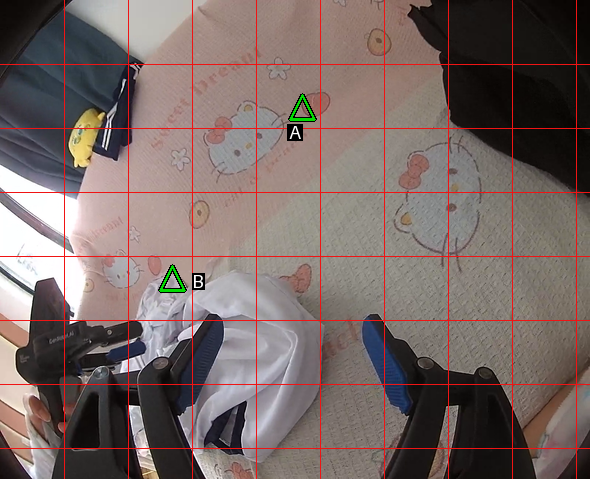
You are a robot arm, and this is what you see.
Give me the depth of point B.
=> The range from the camera to point B is 50.7 cm.
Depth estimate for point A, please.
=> The depth at point A is 40.2 cm.
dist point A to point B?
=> Measured point to point, point A and point B are 49.3 cm apart.
